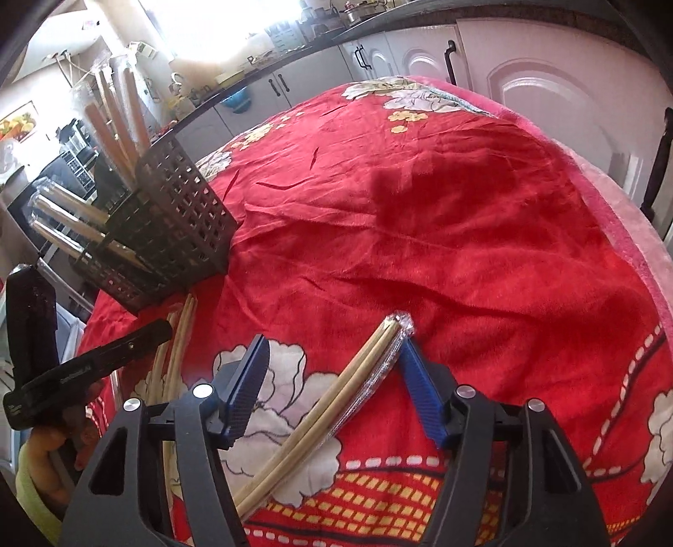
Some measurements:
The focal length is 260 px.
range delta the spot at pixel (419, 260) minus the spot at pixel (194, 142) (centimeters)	-118.7
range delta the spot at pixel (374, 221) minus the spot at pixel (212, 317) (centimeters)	-2.5
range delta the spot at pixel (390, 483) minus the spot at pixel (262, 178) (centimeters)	-19.7
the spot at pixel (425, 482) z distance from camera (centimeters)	7.2
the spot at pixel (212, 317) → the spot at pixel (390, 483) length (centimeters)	16.1
